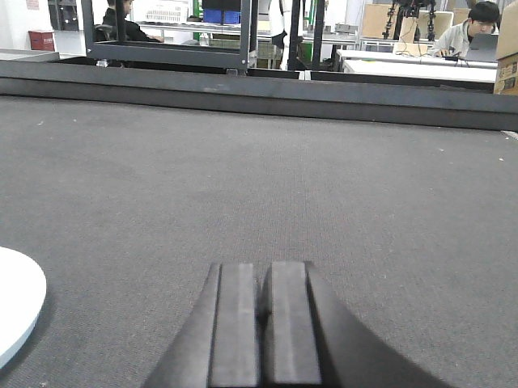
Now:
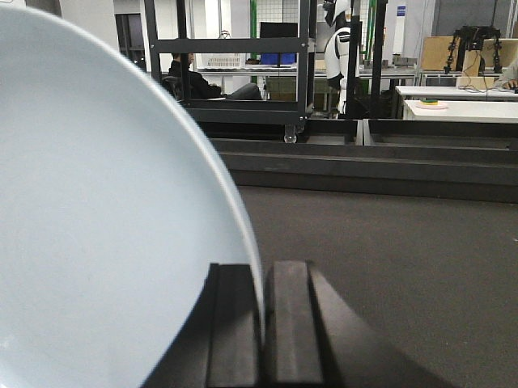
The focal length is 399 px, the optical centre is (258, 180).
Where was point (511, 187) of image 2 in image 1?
[440, 110]
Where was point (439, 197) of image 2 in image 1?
[374, 121]
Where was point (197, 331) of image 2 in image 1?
on the gripper
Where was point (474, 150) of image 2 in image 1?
[407, 84]
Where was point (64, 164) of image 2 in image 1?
out of view
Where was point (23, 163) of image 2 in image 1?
out of view
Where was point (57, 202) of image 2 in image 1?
out of view
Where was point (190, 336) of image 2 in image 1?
on the gripper
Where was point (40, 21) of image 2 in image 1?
out of view
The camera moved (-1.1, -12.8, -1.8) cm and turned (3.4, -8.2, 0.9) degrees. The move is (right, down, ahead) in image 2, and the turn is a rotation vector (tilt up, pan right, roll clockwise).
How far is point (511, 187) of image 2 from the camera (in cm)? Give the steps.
In image 1: (440, 110)
Lens distortion: small
With the camera's turn undone = (440, 110) rotated by (-3.4, 8.2, -0.9) degrees = (511, 126)
Parallax in y = 126 - 187 = -61 px
Pixels from centre = 126 - 180 = -54 px
Depth = (focal length * move down - pixels from centre * move ahead) / parallax = (399 * (-12.8) - (-54) * (-1.8)) / (-61) = (-5107.2 - 97.2) / (-61) = -5204.4 / (-61) = 85.3 cm
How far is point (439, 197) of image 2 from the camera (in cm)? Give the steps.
In image 1: (374, 121)
Lens distortion: small
With the camera's turn undone = (374, 121) rotated by (-3.4, 8.2, -0.9) degrees = (437, 140)
Parallax in y = 140 - 197 = -57 px
Pixels from centre = 140 - 180 = -40 px
Depth = (focal length * move down - pixels from centre * move ahead) / parallax = (399 * (-12.8) - (-40) * (-1.8)) / (-57) = (-5107.2 - 72) / (-57) = -5179.2 / (-57) = 90.9 cm
